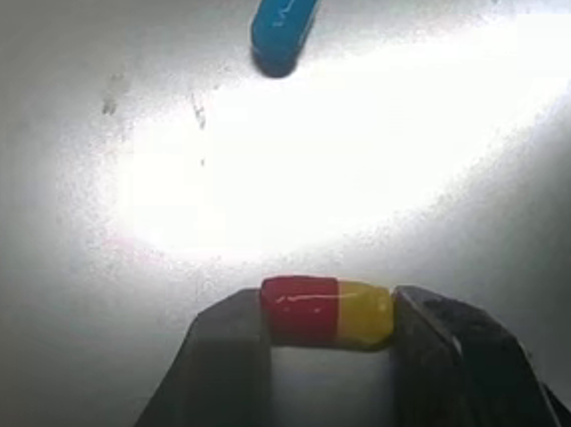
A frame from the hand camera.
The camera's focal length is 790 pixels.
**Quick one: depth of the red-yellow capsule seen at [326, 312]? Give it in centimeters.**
9.7 cm.

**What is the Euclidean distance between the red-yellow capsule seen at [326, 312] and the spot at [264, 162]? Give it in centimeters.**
2.6 cm.

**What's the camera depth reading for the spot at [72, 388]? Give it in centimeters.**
10.5 cm.

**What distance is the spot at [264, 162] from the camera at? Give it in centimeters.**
11.2 cm.

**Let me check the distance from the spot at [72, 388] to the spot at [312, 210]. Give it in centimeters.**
4.1 cm.

